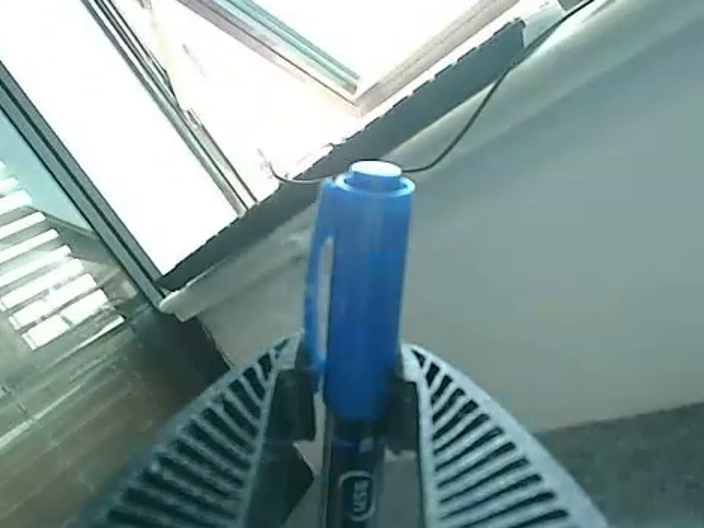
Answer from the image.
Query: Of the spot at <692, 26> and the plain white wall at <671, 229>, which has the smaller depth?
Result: the spot at <692, 26>
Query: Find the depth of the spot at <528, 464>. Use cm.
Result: 9.4 centimeters
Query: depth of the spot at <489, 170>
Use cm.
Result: 45.5 centimeters
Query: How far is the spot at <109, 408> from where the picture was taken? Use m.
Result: 0.663 meters
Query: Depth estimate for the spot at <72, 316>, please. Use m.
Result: 0.666 meters
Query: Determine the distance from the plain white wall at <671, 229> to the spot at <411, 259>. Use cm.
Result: 19.5 centimeters
